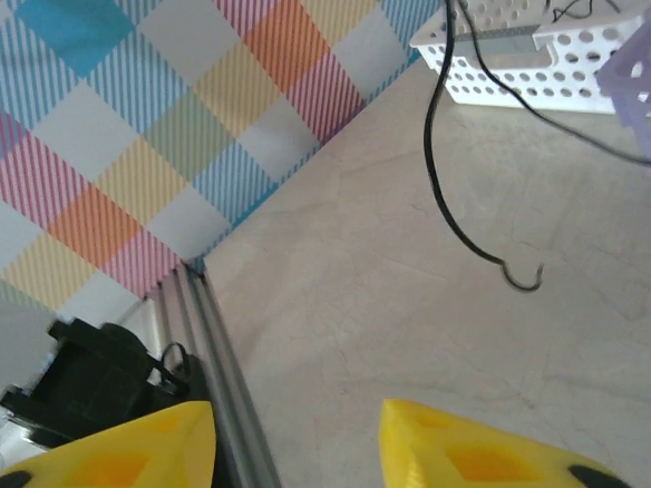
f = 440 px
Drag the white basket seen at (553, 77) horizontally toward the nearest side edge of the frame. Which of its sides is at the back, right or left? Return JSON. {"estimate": "left"}
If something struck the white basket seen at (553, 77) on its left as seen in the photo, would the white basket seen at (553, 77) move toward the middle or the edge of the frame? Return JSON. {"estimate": "the edge"}
